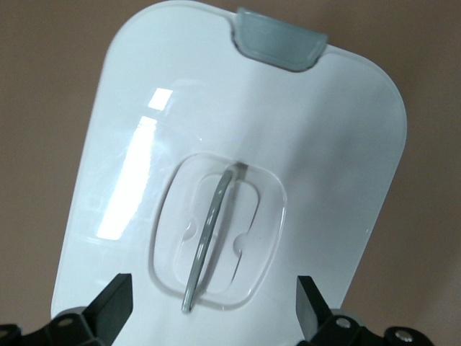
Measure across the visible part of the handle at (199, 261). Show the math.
True size ≈ 13.5 cm
Opposite edges: (183, 312), (228, 169)
Size in pixels = √((228 - 183)² + (312 - 169)²) = 150 px
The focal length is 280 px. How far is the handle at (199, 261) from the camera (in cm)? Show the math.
Depth = focal length × true size / size in pixels = 280 × 13.5 / 150 = 25.2 cm
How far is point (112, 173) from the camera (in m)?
0.234
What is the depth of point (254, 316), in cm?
25.5
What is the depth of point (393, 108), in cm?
22.3
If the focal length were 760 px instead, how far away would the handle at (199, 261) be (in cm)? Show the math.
Depth = focal length × true size / size in pixels = 760 × 13.5 / 150 = 68.4 cm
